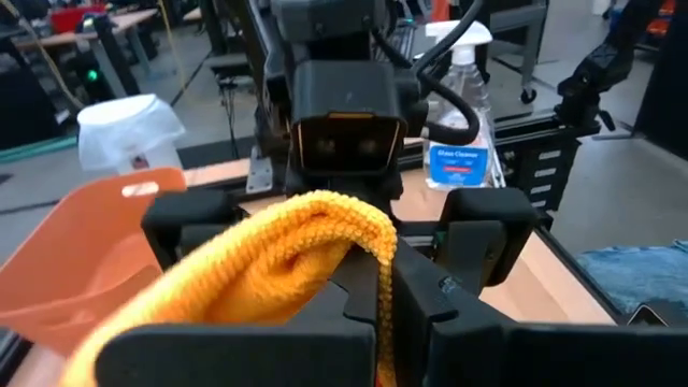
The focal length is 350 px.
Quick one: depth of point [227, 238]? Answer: 9.6 cm
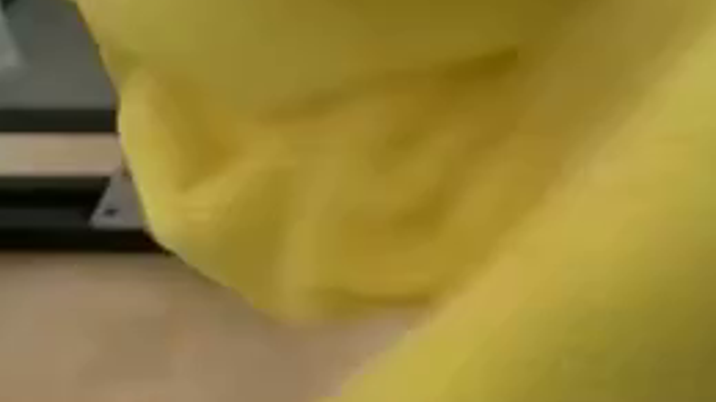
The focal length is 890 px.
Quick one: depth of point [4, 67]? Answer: 214.9 cm
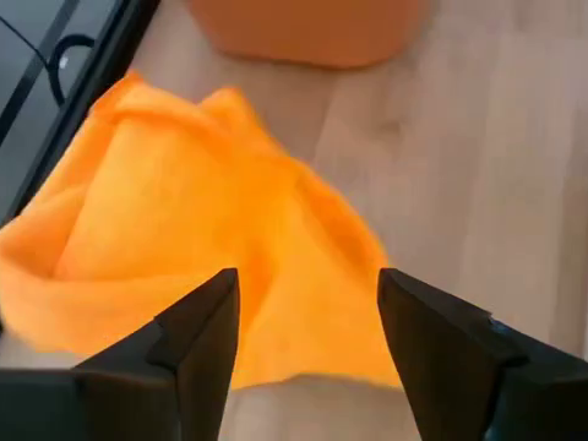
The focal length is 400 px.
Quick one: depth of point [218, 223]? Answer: 21.1 cm
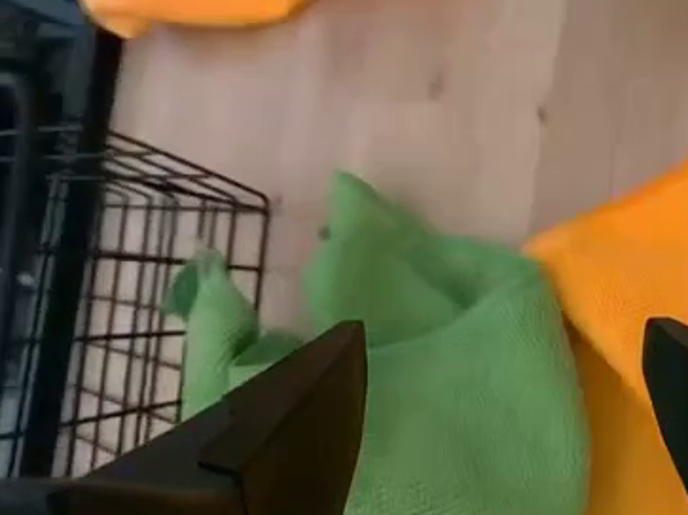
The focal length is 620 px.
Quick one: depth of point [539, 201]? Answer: 21.4 cm
